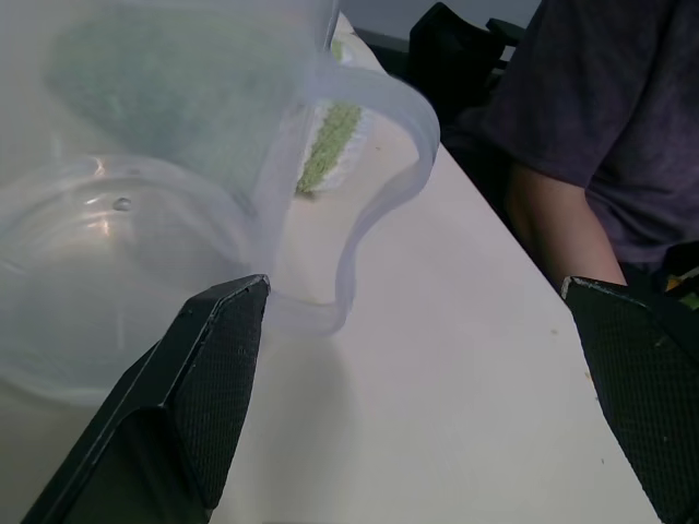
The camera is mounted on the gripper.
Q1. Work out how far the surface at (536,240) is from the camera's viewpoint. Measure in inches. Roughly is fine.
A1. 21 inches

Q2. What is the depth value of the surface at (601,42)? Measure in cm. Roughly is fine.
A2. 42 centimeters

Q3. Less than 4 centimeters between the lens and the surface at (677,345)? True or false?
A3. false

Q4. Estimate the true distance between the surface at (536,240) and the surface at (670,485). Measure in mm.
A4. 505 millimeters

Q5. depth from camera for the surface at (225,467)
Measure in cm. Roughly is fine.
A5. 8 centimeters

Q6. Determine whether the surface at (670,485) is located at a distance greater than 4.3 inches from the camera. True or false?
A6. false

